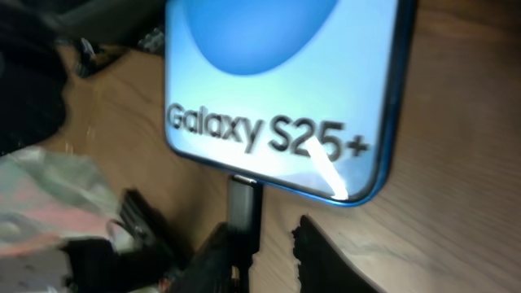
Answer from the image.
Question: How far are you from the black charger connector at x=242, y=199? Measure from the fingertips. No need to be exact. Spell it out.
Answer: two centimetres

